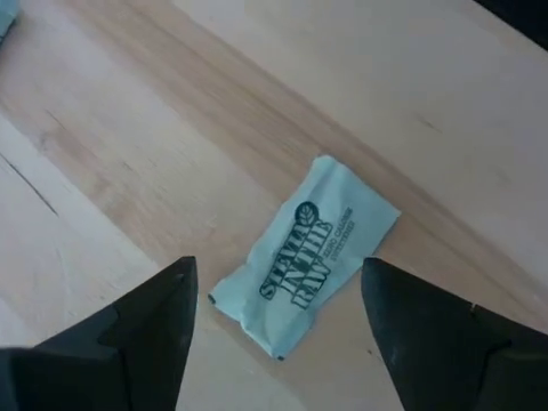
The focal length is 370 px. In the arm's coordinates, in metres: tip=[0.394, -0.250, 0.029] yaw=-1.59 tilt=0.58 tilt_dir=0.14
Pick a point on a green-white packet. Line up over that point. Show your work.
Green-white packet: at (333, 220)
Going straight down, the gripper lands at: (282, 275)
Error right in the picture ≈ 0.017 m
Error up in the picture ≈ 0.016 m
Picture right, in the arm's axes = (cos(yaw), sin(yaw)) = (cos(-1.59), sin(-1.59)) = (-0.019, -1.000)
Picture up, in the arm's axes = (-sin(yaw), cos(yaw)) = (1.000, -0.019)
Move = error right * picture right + error up * picture up = 0.017 * (-0.019, -1.000) + 0.016 * (1.000, -0.019) = (0.016, -0.017) m
Target = tip + move = (0.394, -0.250) + (0.016, -0.017) = (0.410, -0.267) m
Distance to move = sqrt(0.016^2 + (-0.017)^2) = 0.023 m
Lined up already (within 0.02 m)? 0.023 >= 0.02, so no
